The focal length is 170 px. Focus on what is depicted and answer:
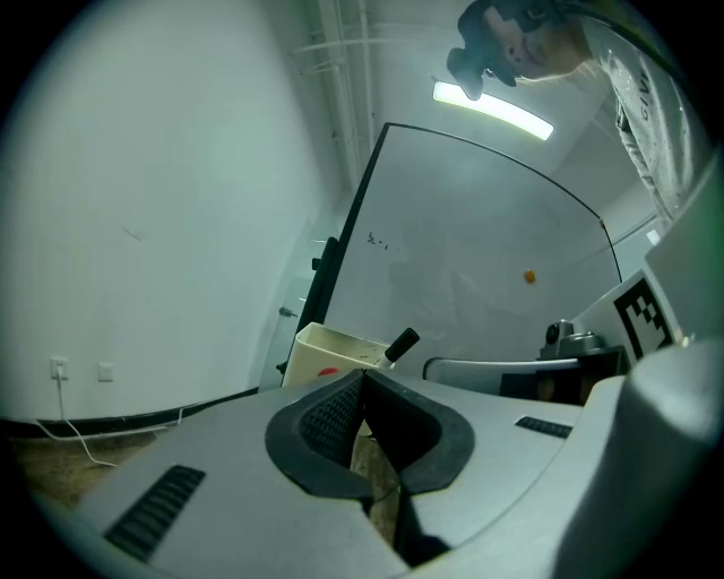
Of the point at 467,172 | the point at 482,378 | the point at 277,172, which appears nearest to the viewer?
the point at 482,378

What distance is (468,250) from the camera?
34.1 cm

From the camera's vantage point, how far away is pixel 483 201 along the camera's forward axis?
388 mm

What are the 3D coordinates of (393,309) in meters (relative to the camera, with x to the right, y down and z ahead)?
(0.056, 0.039, 0.304)

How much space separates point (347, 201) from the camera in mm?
3064

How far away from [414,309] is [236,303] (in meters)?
1.57

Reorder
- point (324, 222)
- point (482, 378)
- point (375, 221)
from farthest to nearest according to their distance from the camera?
1. point (324, 222)
2. point (375, 221)
3. point (482, 378)

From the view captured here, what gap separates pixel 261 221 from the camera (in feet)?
4.56

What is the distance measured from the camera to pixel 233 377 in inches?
53.17

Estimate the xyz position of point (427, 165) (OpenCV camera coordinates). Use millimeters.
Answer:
(193, -364, 425)

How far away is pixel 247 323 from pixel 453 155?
193.4cm

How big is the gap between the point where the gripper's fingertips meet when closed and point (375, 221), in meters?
0.32

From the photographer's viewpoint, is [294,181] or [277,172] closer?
[277,172]

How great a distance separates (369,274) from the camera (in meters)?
0.32

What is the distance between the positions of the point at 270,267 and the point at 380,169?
160.6cm

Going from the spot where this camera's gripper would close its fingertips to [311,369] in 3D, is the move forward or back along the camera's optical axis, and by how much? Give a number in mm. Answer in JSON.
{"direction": "forward", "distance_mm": 69}

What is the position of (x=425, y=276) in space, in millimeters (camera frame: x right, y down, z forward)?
(125, -23, 322)

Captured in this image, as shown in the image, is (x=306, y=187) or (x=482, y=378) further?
(x=306, y=187)

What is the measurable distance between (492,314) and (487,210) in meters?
0.28

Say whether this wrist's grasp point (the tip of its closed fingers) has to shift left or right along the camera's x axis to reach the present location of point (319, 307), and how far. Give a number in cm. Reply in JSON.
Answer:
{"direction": "left", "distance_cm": 8.6}

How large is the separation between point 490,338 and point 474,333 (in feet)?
0.13

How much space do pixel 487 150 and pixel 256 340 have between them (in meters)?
2.30

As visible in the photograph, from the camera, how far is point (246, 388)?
152.4 cm

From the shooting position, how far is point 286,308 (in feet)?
6.60

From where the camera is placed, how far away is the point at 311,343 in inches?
9.34

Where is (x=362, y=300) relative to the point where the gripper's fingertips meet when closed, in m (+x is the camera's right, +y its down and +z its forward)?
(-0.007, -0.031, 0.200)

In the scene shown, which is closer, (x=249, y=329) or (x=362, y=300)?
(x=362, y=300)
